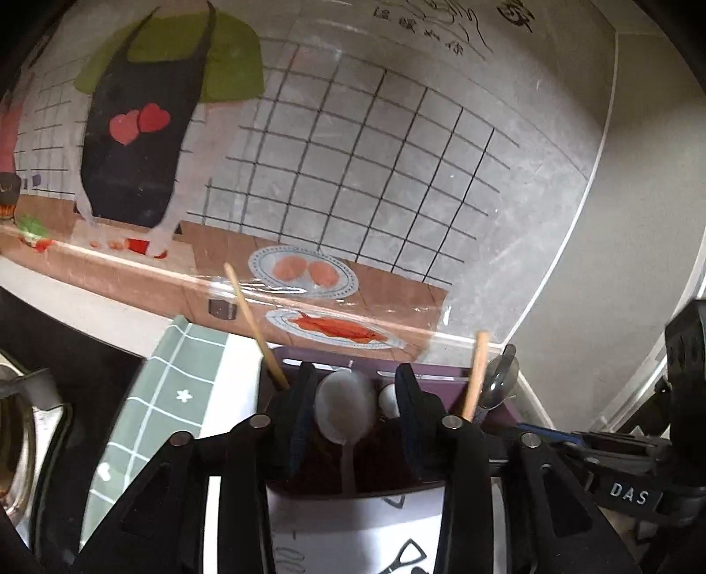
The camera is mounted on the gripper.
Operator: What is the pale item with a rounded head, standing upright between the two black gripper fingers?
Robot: a spoon
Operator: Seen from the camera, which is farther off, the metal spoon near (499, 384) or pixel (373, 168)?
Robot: Pixel (373, 168).
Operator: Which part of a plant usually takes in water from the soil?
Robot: the roots
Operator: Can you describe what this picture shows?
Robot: A black gripper is positioned over a holder of kitchen utensils, in front of a wall covered with a cartoon cooking scene.
